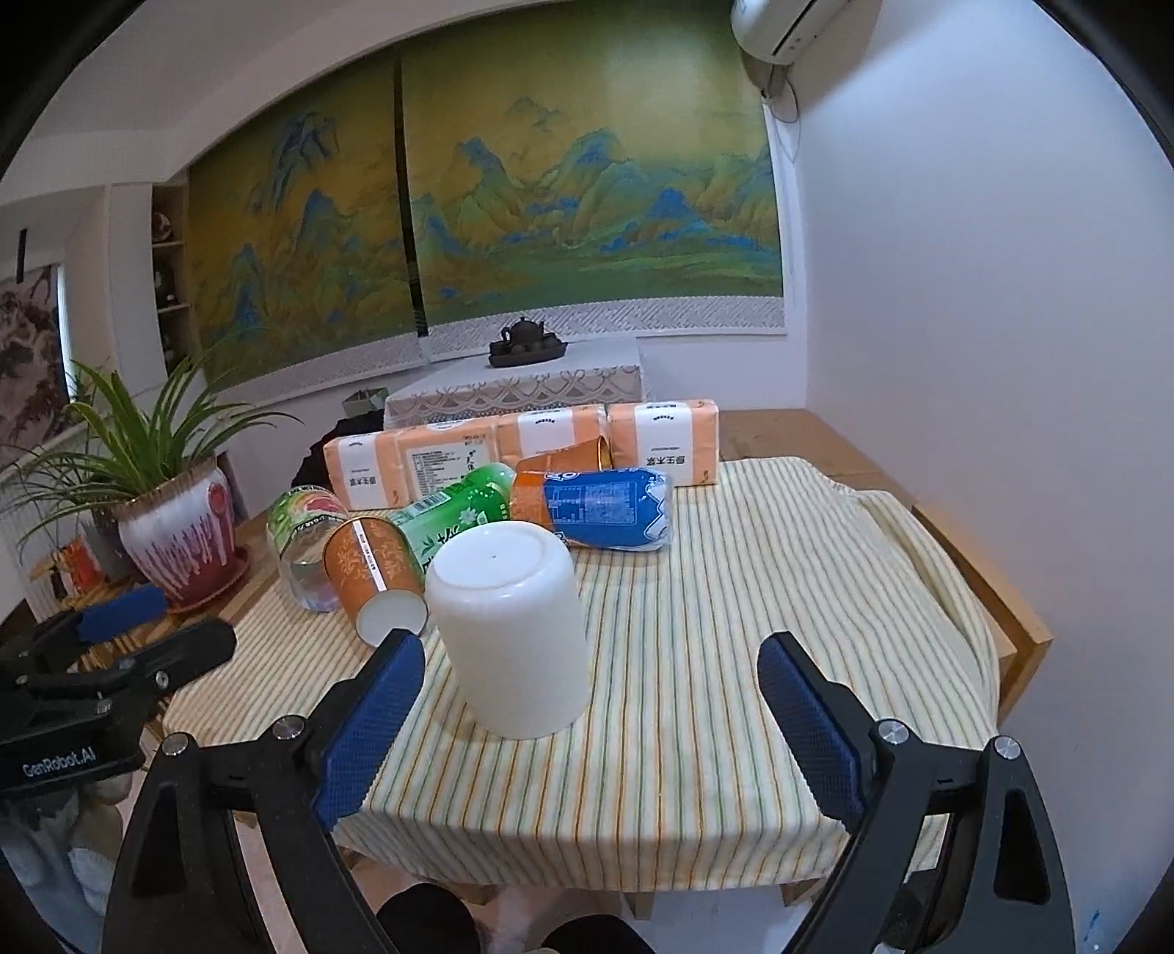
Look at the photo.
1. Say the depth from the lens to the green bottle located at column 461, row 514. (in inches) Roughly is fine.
about 14 in
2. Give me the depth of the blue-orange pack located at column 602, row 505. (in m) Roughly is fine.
about 0.34 m
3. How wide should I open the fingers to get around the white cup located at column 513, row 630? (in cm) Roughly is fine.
about 7 cm
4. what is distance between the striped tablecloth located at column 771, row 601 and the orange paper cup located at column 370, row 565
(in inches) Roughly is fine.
about 11 in
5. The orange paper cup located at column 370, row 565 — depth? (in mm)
about 278 mm
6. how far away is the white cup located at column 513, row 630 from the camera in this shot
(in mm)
about 187 mm
